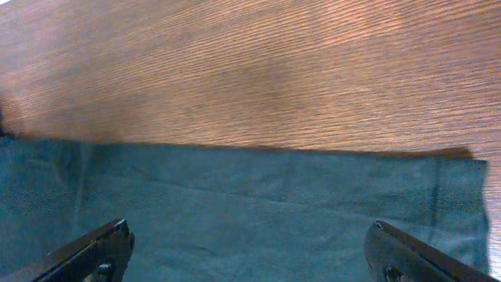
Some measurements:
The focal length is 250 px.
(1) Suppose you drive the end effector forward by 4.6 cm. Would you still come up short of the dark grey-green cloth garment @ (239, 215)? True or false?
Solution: true
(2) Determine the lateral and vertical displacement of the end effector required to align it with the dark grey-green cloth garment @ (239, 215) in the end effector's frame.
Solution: left by 0.8 cm, down by 6.8 cm
